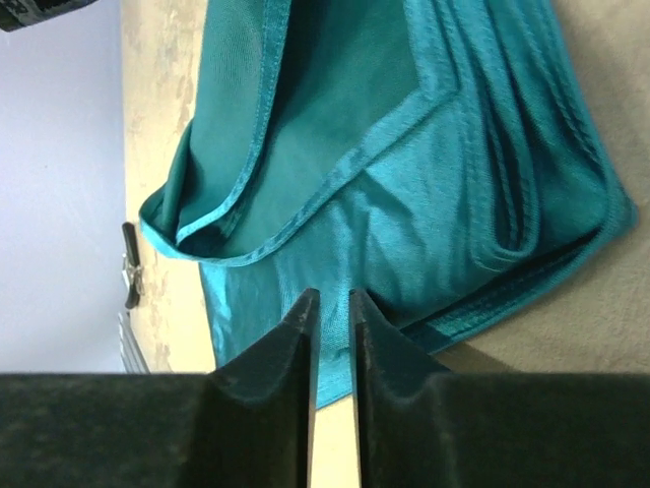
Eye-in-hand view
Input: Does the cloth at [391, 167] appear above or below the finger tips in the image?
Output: above
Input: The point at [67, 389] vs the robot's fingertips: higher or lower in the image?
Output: lower
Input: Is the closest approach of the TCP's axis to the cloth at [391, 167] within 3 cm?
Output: no
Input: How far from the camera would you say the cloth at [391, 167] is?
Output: 14 cm
